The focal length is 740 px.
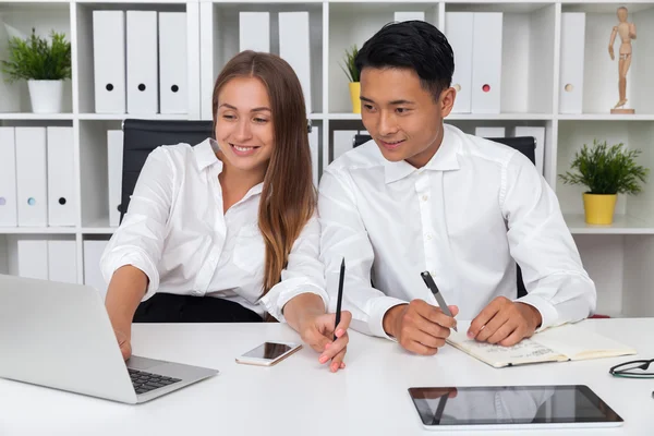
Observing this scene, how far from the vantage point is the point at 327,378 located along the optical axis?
1.06 m

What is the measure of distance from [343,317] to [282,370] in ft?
0.47

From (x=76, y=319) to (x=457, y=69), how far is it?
1.94 metres

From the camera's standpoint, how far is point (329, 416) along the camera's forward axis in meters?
0.91

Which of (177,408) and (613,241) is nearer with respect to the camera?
(177,408)

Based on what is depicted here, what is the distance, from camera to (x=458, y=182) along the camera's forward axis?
1728mm

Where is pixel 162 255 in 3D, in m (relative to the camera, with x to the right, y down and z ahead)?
(-0.38, 0.09, 1.72)

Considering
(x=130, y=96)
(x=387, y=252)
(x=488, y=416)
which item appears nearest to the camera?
(x=488, y=416)

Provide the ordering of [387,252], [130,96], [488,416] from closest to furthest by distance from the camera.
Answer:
1. [488,416]
2. [387,252]
3. [130,96]

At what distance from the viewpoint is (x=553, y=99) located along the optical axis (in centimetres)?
259

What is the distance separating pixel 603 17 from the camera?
287 cm

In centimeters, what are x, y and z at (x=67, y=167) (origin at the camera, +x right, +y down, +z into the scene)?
(-91, -18, 261)

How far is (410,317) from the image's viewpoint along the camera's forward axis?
120cm

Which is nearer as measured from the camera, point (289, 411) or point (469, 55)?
point (289, 411)

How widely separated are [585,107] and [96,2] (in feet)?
6.14

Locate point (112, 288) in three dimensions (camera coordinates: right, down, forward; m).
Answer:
(-0.40, 0.13, 1.38)

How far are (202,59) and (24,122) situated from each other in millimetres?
825

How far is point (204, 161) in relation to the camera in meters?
1.77

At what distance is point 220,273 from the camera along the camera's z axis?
1.72m

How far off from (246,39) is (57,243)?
3.19 feet

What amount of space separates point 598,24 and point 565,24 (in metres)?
0.37

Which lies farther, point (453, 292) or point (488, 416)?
point (453, 292)

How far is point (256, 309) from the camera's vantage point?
175 cm
